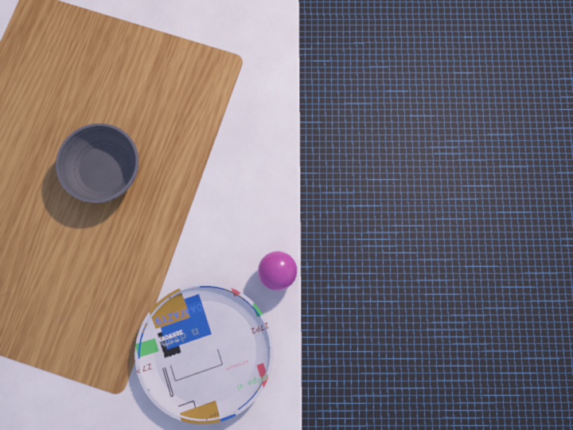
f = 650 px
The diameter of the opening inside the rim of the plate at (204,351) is 13.1 cm.
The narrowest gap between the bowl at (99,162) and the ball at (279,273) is 15.4 cm.
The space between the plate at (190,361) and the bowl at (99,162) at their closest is 11.2 cm.
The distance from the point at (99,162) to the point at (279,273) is 23.1 cm.
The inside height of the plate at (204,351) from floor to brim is 1.0 cm.
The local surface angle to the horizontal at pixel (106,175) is 0 degrees.
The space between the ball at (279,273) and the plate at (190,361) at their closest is 2.0 cm.
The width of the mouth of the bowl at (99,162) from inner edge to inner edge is 7.9 cm.
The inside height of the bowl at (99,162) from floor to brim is 2.3 cm.
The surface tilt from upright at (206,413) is 59 degrees.
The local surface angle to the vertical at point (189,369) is 90 degrees.
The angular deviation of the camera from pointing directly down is 12 degrees.
